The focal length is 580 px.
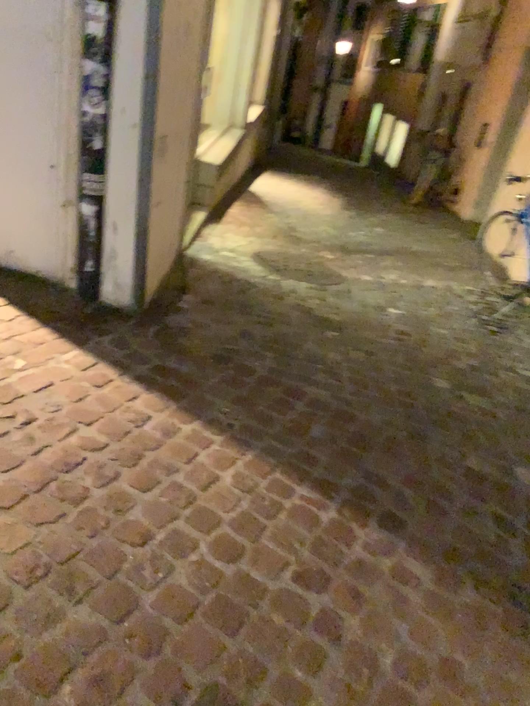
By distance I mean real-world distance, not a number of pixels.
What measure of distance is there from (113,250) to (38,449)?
1098 mm

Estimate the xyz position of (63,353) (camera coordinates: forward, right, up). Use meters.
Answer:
(2.24, -0.77, -0.03)

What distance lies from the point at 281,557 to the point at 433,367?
5.40ft

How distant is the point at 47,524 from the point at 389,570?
0.93 metres

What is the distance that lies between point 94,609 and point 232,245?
3251 millimetres

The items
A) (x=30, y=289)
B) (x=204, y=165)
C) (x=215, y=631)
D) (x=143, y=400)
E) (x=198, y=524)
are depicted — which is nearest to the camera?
(x=215, y=631)

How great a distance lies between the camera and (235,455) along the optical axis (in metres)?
1.92

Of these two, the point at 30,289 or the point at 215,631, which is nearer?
the point at 215,631

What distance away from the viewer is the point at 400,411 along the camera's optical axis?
2428 mm

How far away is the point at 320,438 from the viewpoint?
83.1 inches

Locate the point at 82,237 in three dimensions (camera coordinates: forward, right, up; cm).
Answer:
(259, -80, 48)

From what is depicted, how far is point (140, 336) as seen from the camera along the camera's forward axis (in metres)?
2.51

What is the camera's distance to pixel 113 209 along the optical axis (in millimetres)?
2482

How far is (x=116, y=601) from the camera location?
53.5 inches

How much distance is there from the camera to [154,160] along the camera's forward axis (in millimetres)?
2533

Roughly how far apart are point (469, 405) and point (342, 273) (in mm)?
1861

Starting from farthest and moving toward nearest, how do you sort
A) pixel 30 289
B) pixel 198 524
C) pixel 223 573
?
pixel 30 289
pixel 198 524
pixel 223 573

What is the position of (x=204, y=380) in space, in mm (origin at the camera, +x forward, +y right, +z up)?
(2295, -235, -139)

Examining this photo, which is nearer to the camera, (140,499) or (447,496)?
(140,499)

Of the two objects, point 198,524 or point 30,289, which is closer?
point 198,524

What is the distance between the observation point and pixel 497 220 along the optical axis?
4.45 meters

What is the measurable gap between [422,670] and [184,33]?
90.3 inches

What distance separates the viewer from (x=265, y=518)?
1.70 meters
